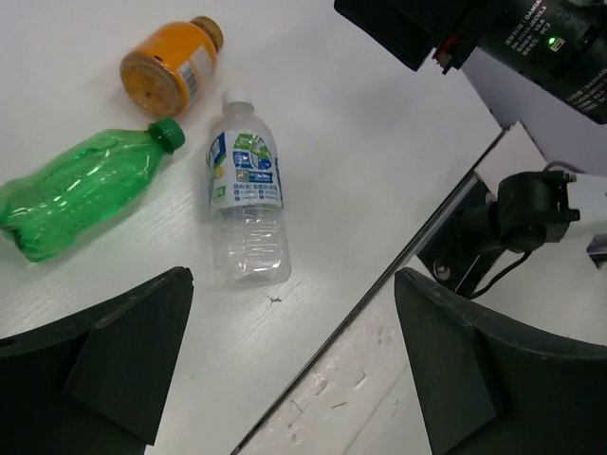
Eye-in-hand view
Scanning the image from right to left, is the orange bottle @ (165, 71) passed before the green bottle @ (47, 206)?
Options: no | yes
yes

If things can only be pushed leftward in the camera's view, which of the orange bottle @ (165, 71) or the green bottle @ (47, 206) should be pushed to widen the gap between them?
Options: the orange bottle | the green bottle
the green bottle

